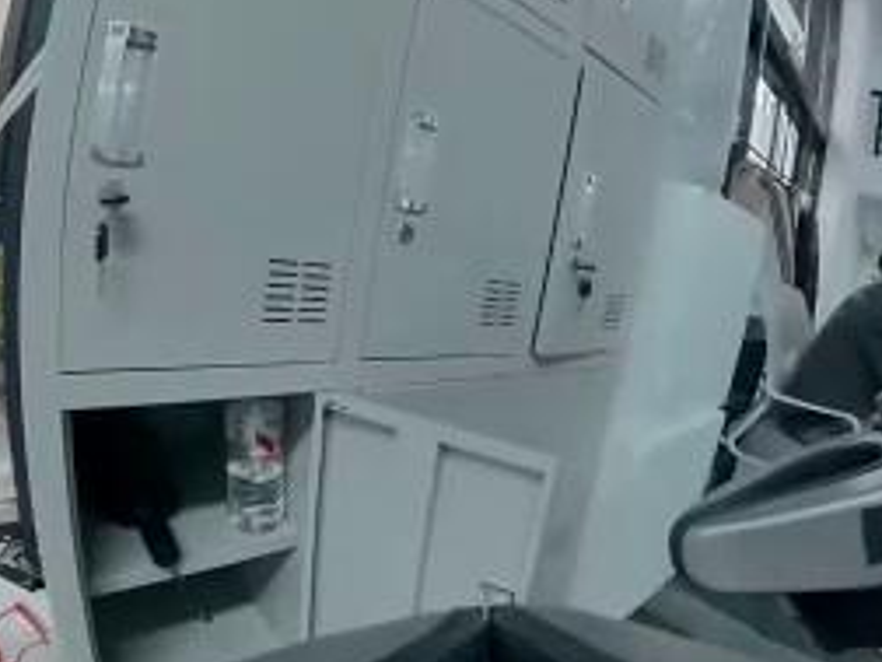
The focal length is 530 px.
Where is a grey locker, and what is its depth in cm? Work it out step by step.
Pixel: (477, 152)
Edge pixels: (441, 355), (501, 20)
Span in the image = √((501 - 441)² + (355 - 20)²) = 340 px
Actual span ≈ 42.4 cm
Distance from the camera = focal length × actual span / span in the image = 530 × 42.4 / 340 = 66.1 cm
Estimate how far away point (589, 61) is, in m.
0.71
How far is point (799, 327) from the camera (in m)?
1.64
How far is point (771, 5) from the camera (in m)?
2.98
